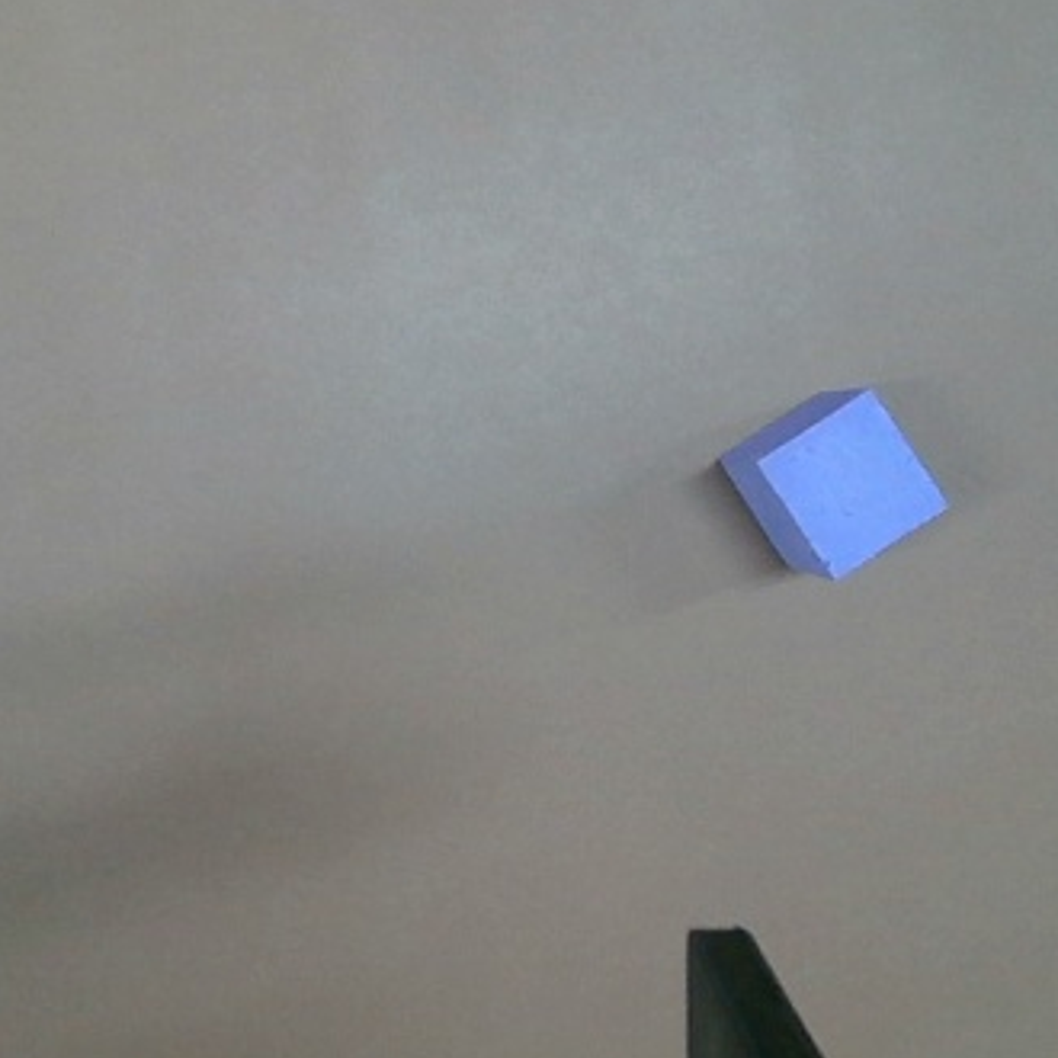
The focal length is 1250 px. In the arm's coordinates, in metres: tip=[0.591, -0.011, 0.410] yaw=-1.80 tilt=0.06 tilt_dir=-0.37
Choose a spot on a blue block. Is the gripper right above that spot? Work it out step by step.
Blue block: pixel (831, 479)
Where the gripper would land: (369, 578)
Offset right in the image ~ 0.196 m
Offset up in the image ~ 0.046 m
Image right, in the arm's axes = (cos(yaw), sin(yaw)) = (cos(-1.80), sin(-1.80)) = (-0.227, -0.974)
Image up, in the arm's axes = (-sin(yaw), cos(yaw)) = (0.974, -0.227)
Move = offset right * image right + offset up * image up = 0.196 * (-0.227, -0.974) + 0.046 * (0.974, -0.227) = (0.000, -0.201) m
Goal = tip + move = (0.591, -0.011) + (0.000, -0.201) = (0.591, -0.212) m
Distance to move = sqrt(0.000**2 + (-0.201)**2) = 0.201 m
Lined up (within 0.02 m)? 0.201 >= 0.02, so no
